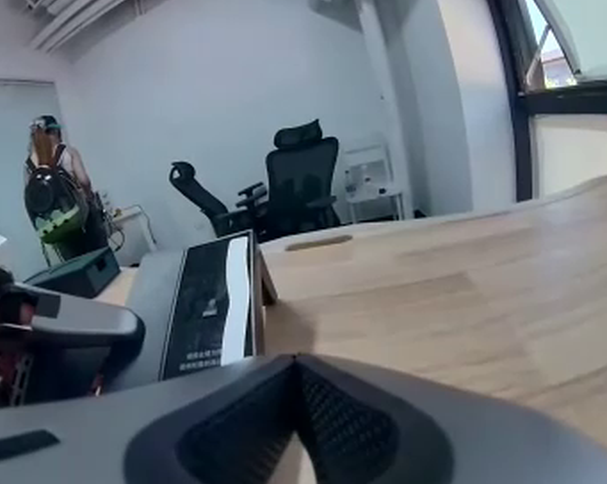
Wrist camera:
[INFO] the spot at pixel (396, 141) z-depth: 1.612 meters.
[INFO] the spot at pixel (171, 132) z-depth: 2.142 meters.
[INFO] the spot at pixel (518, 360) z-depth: 0.148 meters.
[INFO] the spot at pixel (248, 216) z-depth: 1.654 meters.
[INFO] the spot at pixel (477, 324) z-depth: 0.192 meters.
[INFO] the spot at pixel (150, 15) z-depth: 1.747 meters.
